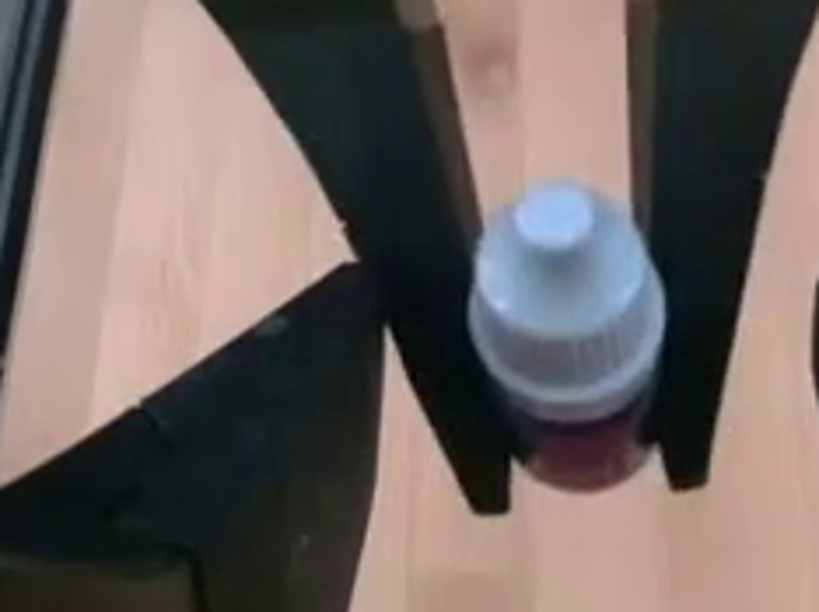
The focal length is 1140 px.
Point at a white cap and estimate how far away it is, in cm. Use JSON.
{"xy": [568, 295], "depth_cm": 9.8}
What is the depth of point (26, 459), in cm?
47.3
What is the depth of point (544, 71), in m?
0.485
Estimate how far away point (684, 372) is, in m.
0.111
